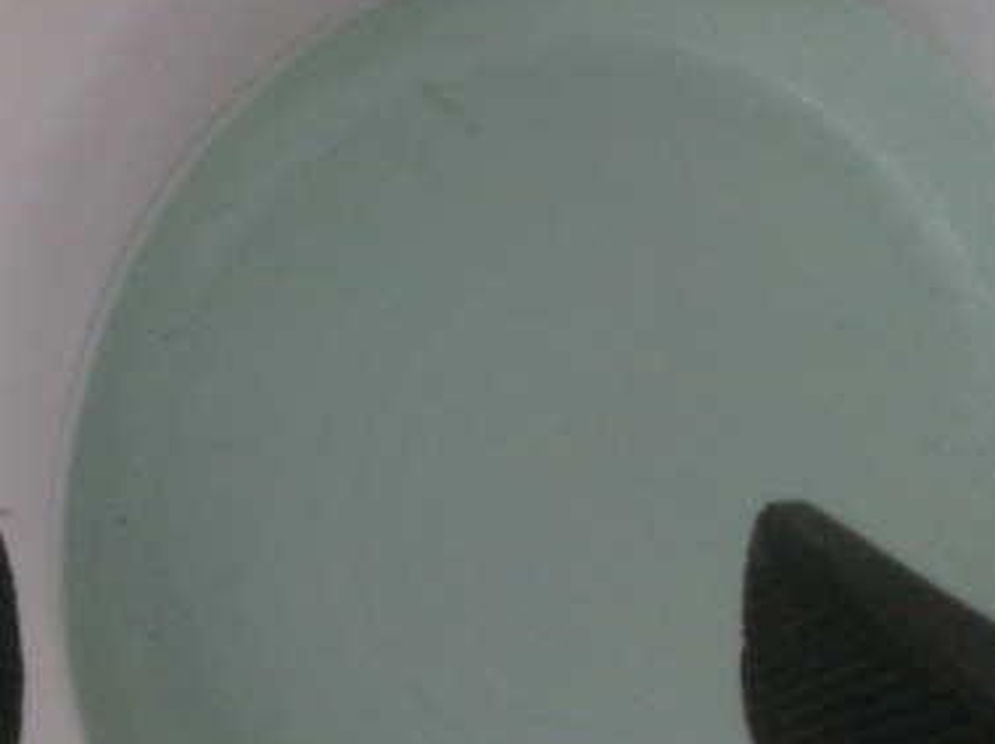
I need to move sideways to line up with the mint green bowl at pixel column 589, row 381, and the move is 4 cm right.
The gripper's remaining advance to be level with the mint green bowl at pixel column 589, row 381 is 9 cm.
